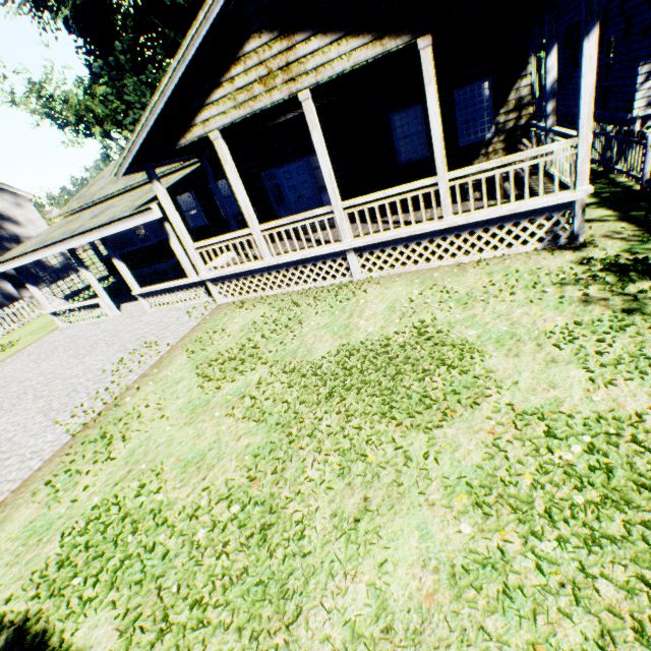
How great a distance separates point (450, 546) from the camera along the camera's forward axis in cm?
301

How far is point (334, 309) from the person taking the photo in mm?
7969

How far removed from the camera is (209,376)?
704cm

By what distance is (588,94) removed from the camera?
5707mm

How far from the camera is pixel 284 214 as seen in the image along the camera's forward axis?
1714 centimetres

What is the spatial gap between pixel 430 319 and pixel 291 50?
20.1 feet

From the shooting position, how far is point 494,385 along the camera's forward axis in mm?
4383

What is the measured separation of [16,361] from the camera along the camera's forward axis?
12891mm

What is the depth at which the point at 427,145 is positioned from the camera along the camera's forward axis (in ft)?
36.3

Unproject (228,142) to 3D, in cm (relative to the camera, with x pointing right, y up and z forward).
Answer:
(-343, 645, 1149)

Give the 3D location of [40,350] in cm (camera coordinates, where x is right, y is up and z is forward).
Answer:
(-1158, -101, 1321)

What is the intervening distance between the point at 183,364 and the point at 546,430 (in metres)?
7.38

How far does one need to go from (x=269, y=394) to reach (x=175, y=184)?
28.8 ft

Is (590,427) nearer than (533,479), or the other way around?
(533,479)

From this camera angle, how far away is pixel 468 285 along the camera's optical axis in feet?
22.8

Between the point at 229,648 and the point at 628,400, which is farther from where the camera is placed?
the point at 628,400

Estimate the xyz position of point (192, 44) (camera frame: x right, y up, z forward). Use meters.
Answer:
(-2.69, 5.70, 6.59)

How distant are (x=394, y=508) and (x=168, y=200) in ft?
32.1

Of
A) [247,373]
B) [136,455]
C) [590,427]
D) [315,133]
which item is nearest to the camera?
[590,427]

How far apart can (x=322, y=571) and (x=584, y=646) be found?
2044mm

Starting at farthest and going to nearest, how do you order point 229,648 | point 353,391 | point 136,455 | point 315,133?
point 315,133
point 136,455
point 353,391
point 229,648

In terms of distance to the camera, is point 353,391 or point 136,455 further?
point 136,455

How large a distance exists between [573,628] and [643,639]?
1.27 feet
